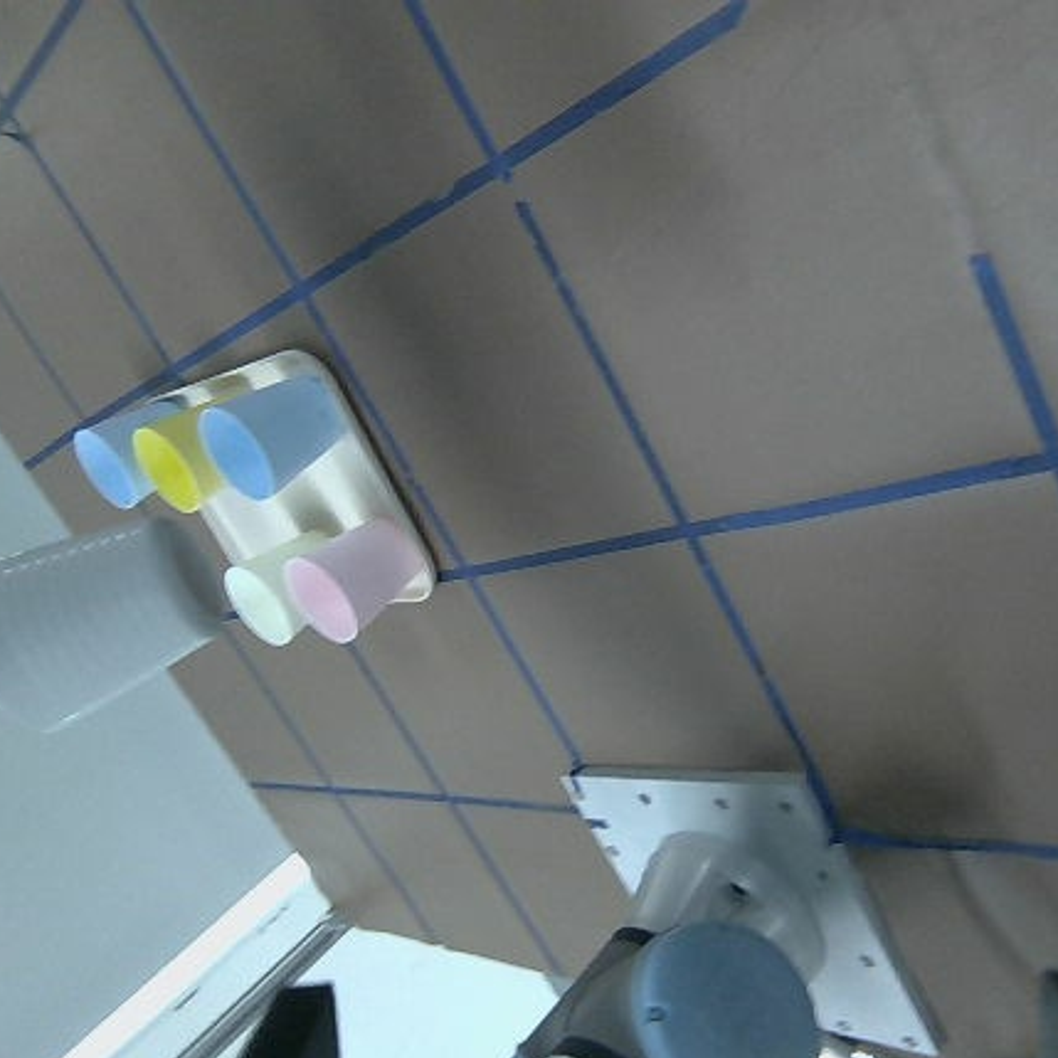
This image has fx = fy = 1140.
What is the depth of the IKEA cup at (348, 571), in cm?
86.6
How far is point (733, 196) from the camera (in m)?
0.550
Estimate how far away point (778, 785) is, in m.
0.769
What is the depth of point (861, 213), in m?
0.514
